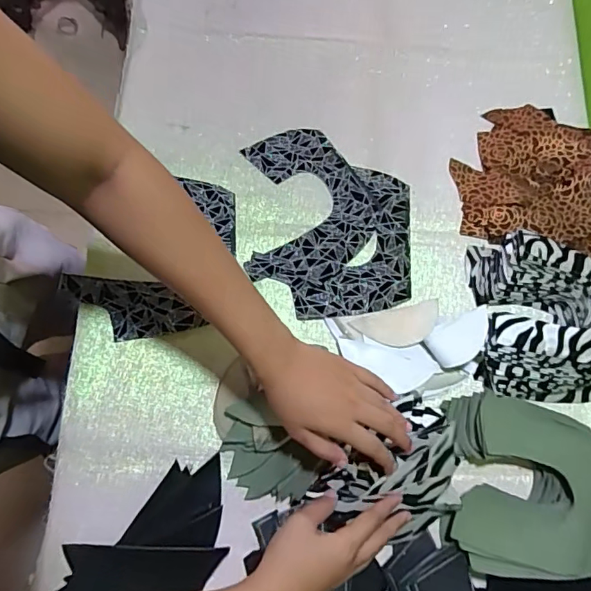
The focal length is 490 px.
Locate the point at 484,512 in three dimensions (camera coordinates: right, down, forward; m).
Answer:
(0.187, 0.214, 0.495)

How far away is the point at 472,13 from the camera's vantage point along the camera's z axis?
66.8cm

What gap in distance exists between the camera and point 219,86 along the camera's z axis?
2.084ft

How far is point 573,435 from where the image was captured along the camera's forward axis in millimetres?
515

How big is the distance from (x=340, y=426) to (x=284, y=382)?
59 millimetres

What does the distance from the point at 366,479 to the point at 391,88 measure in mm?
476

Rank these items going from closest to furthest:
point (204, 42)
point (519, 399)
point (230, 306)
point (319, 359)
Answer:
point (230, 306), point (319, 359), point (519, 399), point (204, 42)

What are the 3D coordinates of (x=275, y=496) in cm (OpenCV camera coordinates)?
(-2.0, 20.1, 50.2)

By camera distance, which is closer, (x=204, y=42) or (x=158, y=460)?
(x=158, y=460)

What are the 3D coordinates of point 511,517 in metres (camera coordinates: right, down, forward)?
(0.212, 0.217, 0.491)

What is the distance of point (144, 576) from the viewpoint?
1.471ft

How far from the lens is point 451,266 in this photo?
57.9 centimetres

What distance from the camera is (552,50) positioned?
666 millimetres

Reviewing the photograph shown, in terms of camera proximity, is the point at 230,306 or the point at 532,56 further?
the point at 532,56

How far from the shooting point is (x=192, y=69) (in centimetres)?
62.7

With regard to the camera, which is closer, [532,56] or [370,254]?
[370,254]

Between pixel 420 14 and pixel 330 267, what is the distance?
39.2 cm

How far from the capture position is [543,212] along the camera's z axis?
0.580 meters

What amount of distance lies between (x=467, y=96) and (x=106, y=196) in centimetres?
50.4

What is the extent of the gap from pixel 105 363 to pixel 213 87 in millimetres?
374

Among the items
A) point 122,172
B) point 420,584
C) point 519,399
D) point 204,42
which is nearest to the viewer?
point 122,172

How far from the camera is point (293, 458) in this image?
0.483 metres

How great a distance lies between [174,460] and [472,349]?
1.069ft
